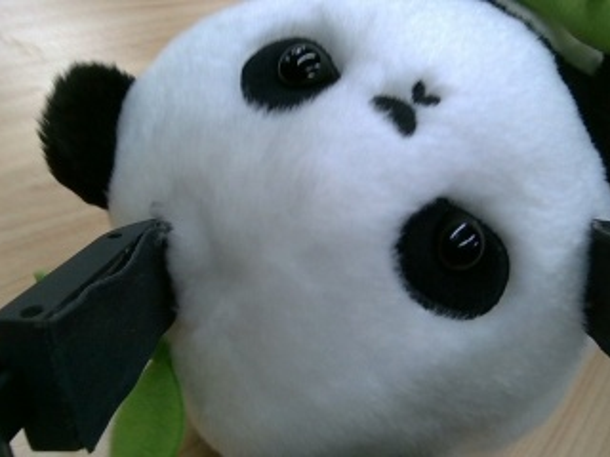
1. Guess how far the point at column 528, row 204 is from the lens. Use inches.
~2.8 in.
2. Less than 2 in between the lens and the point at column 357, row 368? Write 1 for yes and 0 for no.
0
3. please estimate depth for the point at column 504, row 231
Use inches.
~2.8 in.
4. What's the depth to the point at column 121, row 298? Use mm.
~74 mm.
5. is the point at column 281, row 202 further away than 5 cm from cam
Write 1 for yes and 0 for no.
1
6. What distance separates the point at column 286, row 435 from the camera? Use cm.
~8.1 cm.
